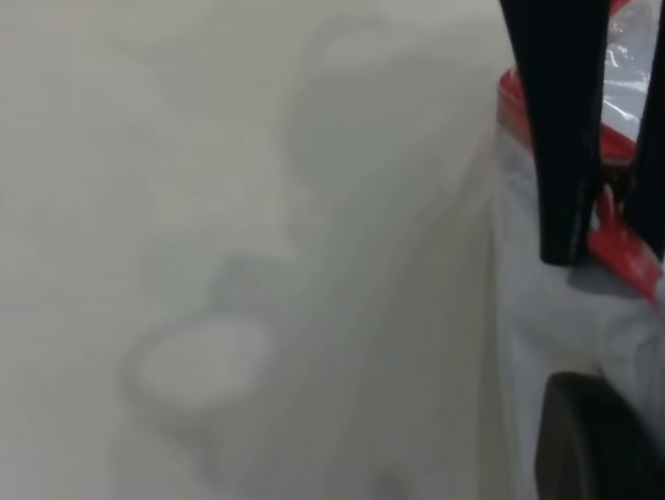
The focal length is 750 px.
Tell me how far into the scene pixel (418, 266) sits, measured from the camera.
Roughly 24.9 cm.
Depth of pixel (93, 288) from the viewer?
Roughly 24.4 cm.
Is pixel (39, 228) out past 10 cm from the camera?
Yes.
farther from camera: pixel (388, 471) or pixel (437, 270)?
Pixel (437, 270).
